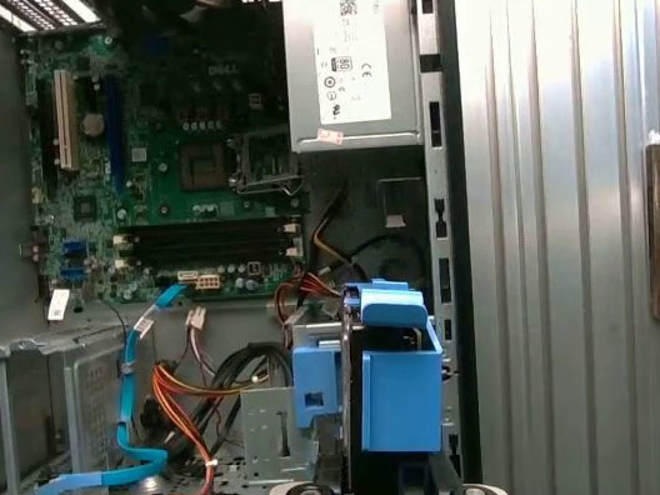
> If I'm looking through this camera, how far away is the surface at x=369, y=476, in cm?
12.2 cm
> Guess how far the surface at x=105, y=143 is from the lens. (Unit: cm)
45.2 cm
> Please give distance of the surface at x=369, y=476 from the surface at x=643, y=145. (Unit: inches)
17.9 in
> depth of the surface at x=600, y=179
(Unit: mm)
449 mm
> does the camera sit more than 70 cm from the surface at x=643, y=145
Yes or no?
no
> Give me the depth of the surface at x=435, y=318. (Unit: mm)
288 mm
